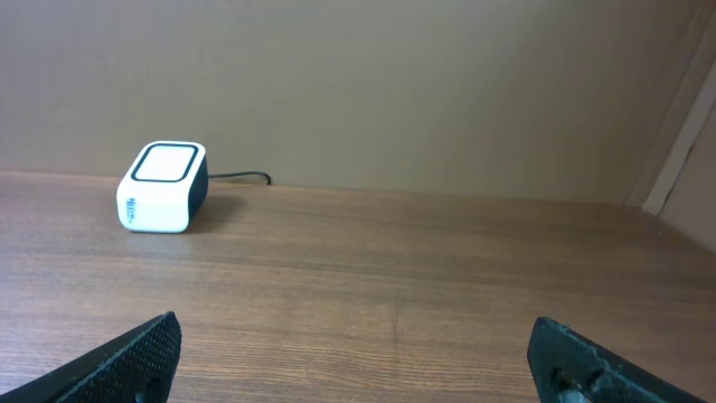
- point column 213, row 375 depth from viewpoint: 0.29m
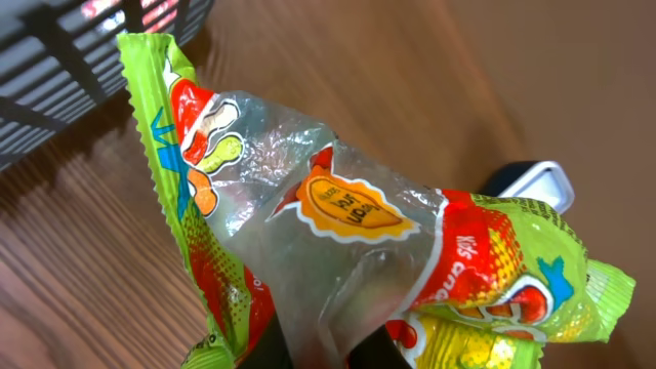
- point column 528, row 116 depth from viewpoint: 0.53m
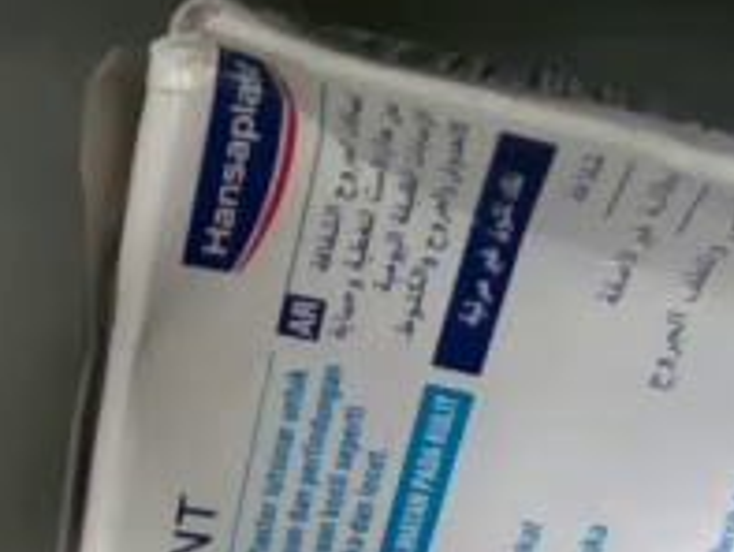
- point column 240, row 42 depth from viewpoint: 0.09m
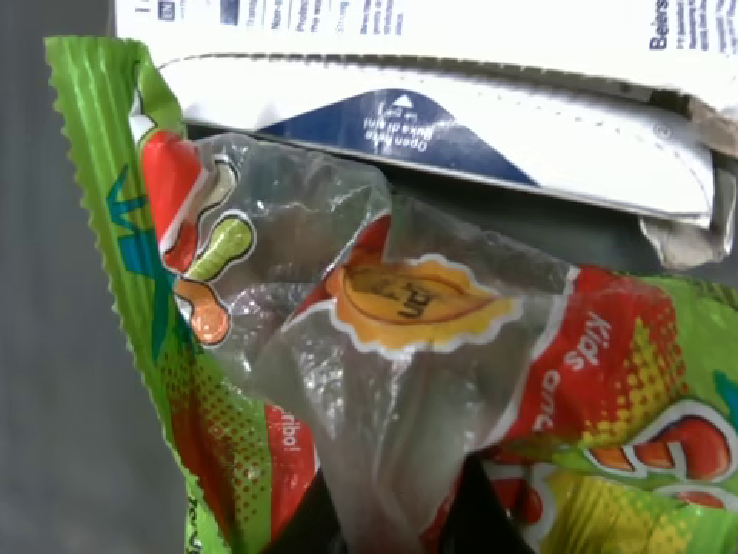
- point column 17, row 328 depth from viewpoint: 0.14m
